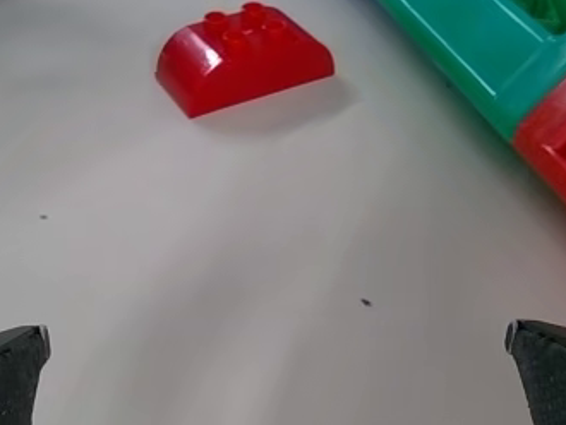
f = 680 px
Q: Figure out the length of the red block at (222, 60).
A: 5.9 cm.
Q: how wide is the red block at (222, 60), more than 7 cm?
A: No.
